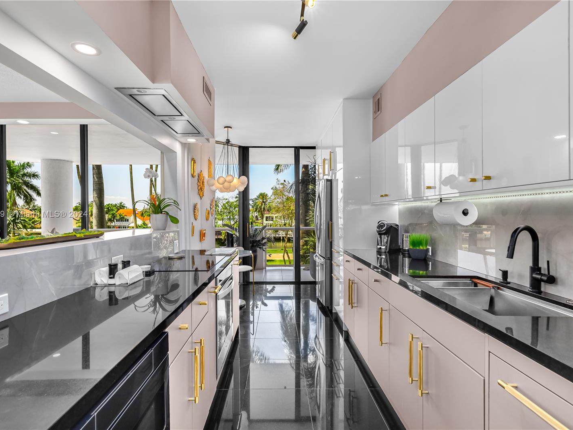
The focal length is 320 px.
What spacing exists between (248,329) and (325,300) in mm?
1234

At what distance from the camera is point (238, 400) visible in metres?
2.25

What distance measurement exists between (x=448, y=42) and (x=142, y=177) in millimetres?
3207

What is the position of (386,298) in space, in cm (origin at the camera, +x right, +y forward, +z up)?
(69, 221, -58)

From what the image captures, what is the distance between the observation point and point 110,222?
3920 millimetres

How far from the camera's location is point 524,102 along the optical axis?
1349mm

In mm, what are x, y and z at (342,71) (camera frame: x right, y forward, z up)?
(522, 2971, 1348)

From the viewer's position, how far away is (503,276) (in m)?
1.78

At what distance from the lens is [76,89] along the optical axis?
5.28 ft

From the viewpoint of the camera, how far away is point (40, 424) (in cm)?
55

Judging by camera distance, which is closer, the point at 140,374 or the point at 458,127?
the point at 140,374

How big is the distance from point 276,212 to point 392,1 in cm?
444

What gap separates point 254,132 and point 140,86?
3285 mm

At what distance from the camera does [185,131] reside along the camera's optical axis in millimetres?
2970

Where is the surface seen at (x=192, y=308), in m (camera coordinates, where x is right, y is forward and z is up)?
(-0.47, 1.58, -0.47)

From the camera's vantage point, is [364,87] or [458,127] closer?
[458,127]

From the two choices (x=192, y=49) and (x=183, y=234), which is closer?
(x=192, y=49)

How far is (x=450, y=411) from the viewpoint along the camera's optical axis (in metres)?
1.36

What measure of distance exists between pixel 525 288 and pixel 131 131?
2.75m

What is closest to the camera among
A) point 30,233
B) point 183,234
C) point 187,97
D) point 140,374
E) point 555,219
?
point 140,374

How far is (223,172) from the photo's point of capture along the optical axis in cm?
607

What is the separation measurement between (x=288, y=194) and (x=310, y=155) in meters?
0.87

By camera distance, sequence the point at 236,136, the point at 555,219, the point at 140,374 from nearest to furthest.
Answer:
the point at 140,374, the point at 555,219, the point at 236,136
